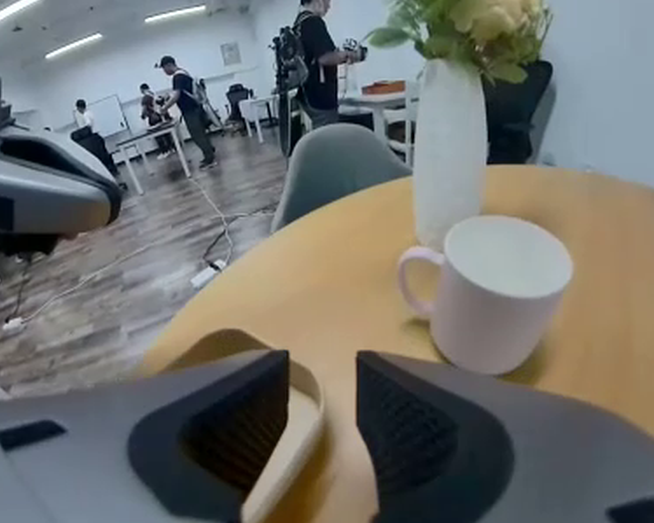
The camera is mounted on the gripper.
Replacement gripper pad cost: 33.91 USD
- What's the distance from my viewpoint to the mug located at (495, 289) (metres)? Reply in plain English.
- Around 0.13 metres.
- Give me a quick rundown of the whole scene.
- A gripper is reaching over a round wooden table that holds a mug, a vase of flowers and a beige tray-like item. Behind it is a bright room with a grey wood-look floor, white tables and several people standing around. Cables and a power strip are lying on the floor.
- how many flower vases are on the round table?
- There is one flower vase on the table.
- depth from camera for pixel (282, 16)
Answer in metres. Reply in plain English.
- Its depth is about 3.32 metres.
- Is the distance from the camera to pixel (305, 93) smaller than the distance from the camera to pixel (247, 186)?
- Yes
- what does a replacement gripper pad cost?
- A replacement gripper pad costs 33.91 USD.
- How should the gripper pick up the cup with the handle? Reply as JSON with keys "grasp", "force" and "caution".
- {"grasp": "pinch the handle or the rim wall", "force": "gentle but firm", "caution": "keep it upright and avoid bumping the vase behind it"}
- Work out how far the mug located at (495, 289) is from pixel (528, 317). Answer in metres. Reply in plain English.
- About 0.03 metres, straight-line.
